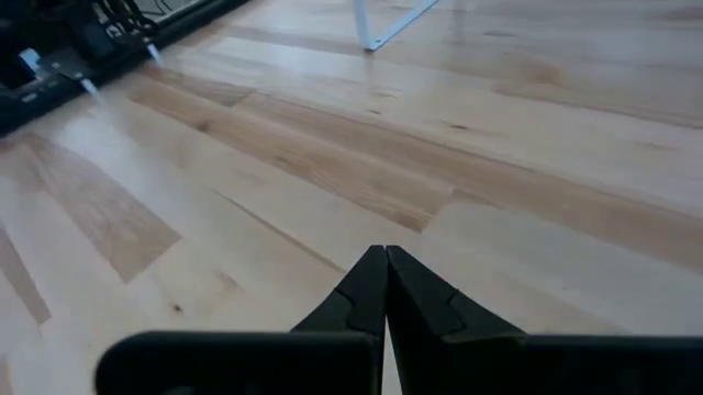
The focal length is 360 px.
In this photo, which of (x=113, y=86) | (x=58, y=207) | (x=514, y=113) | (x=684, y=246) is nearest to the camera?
(x=684, y=246)

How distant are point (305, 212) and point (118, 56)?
468 millimetres

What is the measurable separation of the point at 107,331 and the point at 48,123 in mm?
389

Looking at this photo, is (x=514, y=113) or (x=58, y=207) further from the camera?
(x=58, y=207)

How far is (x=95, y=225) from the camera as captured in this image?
0.957 ft

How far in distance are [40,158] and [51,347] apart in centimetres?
28.1

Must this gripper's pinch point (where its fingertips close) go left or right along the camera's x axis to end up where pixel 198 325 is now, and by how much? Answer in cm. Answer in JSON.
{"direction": "left", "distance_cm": 9.9}

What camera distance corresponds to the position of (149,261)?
9.81 inches

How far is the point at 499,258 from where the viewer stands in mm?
192

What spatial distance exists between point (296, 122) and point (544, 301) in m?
0.246

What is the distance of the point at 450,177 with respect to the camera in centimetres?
24.1

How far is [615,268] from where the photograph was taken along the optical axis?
17.5cm

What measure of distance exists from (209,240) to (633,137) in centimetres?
28.9

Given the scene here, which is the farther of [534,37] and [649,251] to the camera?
[534,37]

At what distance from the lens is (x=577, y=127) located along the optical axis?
0.809ft

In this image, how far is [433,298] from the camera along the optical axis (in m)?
0.072

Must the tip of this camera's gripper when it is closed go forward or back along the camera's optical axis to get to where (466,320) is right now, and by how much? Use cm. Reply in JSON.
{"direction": "back", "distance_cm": 4.6}

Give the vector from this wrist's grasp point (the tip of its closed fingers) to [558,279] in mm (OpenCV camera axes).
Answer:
(92, 21, 68)

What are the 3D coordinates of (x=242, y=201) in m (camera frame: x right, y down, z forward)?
(-0.083, 0.001, 0.271)

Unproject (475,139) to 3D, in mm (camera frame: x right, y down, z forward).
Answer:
(89, -44, 261)

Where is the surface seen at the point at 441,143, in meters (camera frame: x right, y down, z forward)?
(0.066, -0.042, 0.266)

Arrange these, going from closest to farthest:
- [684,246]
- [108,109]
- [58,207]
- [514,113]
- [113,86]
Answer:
[684,246] → [514,113] → [58,207] → [108,109] → [113,86]

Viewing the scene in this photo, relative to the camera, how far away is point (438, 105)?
11.81 inches

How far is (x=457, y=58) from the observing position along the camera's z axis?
1.136 ft

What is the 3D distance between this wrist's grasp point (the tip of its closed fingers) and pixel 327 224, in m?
0.130

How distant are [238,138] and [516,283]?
0.859 ft

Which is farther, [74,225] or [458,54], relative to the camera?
[458,54]
